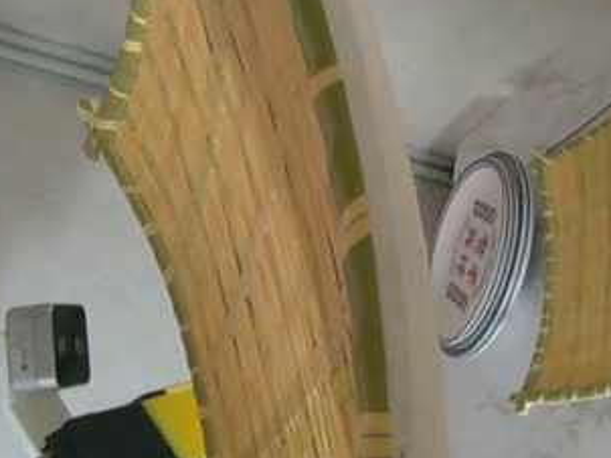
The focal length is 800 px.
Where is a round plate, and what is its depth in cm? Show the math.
Position in the image: (478, 252)
Edge pixels: (458, 357), (505, 153)
Span in the image = √((505 - 458)² + (357 - 153)²) = 209 px
True span ≈ 19.1 cm
Distance = focal length · true span / span in the image = 800 · 19.1 / 209 = 73.1 cm
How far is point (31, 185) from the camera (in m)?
0.85
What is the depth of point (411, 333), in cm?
7.4
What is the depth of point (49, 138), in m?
0.87
